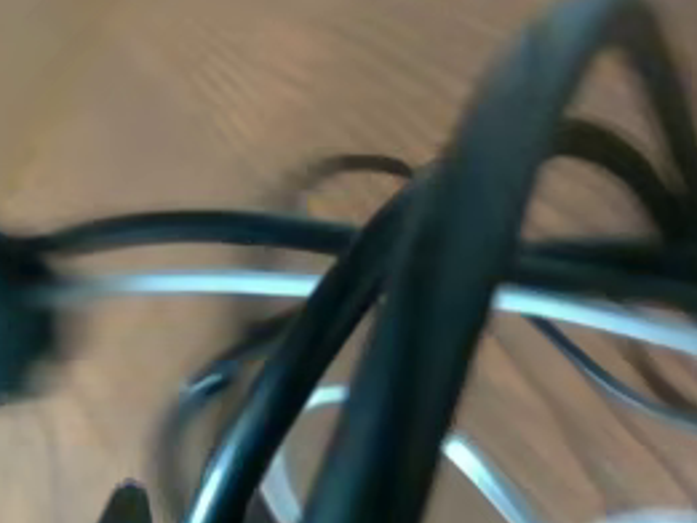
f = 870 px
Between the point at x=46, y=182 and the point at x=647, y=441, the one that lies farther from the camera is the point at x=46, y=182.
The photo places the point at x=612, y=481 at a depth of 0.28 m.
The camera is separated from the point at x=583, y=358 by 0.30 m.
